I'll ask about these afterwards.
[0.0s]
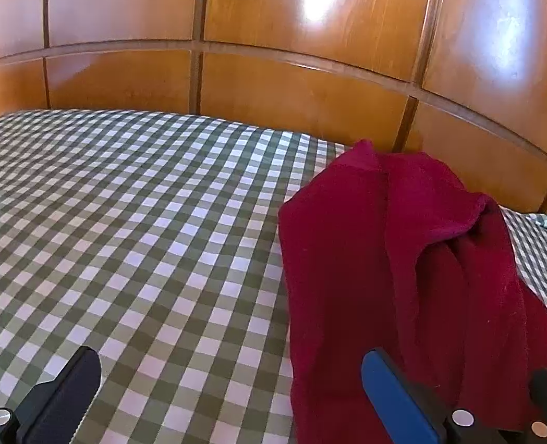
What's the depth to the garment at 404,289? 0.215 m
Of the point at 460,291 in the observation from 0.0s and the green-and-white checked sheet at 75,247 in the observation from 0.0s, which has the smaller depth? the point at 460,291 in the observation from 0.0s
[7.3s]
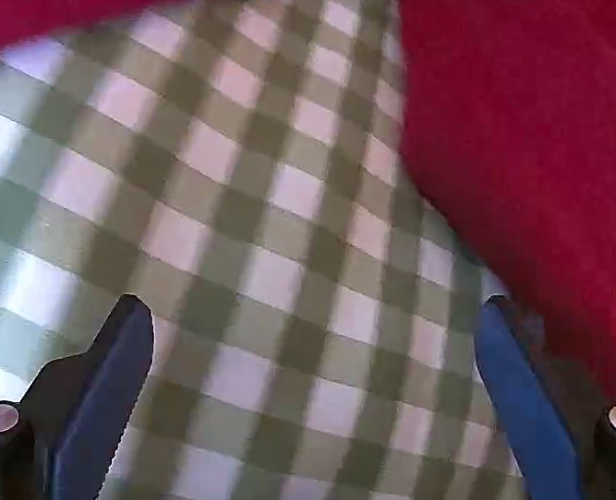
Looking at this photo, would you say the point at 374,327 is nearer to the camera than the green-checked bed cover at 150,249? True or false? false
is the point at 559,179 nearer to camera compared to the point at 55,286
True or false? false
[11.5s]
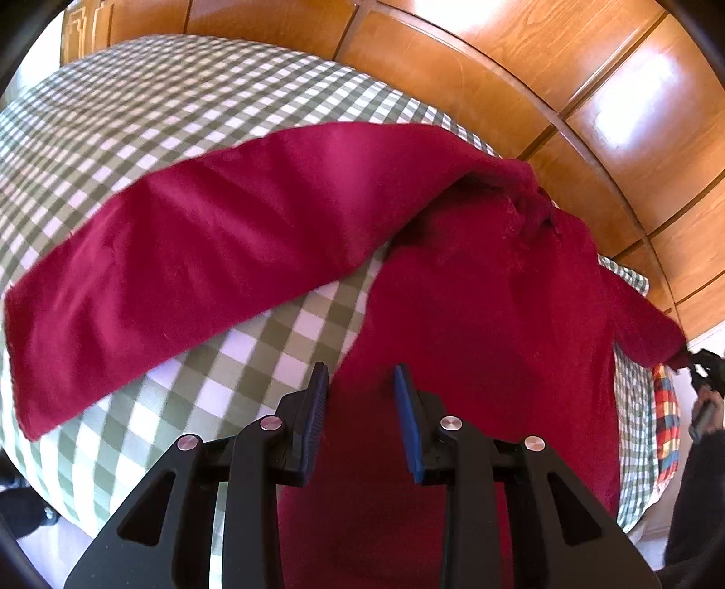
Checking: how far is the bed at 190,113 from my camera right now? 0.179 m
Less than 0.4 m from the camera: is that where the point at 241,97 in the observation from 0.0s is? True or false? false
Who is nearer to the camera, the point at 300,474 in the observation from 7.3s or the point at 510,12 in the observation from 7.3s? the point at 300,474 in the observation from 7.3s
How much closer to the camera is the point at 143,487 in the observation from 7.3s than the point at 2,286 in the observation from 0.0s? 0.065 m
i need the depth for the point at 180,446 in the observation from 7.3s 0.135 m
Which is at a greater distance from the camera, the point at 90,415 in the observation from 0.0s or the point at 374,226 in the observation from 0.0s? the point at 374,226 in the observation from 0.0s
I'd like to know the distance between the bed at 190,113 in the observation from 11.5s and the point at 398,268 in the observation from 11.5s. 0.238 m
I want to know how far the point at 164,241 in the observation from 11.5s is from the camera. 0.115 m
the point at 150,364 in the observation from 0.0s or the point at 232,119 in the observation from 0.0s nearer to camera the point at 150,364 in the observation from 0.0s
